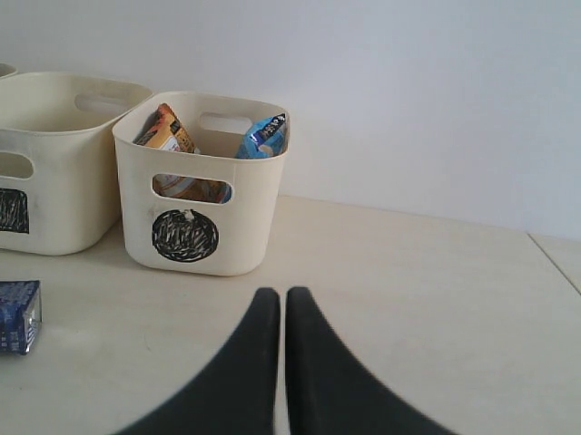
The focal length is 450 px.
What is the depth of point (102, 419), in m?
0.32
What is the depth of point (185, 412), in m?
0.06
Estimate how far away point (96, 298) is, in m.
0.43
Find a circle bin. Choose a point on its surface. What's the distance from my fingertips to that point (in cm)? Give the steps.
Where the fingertips would meet: at (286, 317), depth ≈ 12.0 cm
Circle bin: at (227, 235), depth ≈ 45.6 cm
Ahead = object depth − fingertip depth = 45.6 − 12.0 = 33.6 cm
Right of the fingertips ≈ -6.2 cm
Down from the fingertips ≈ 0.5 cm
Straight-line distance = √(ahead² + right² + down²) = √(33.6² + (-6.2)² + 0.5²) = 34.2 cm
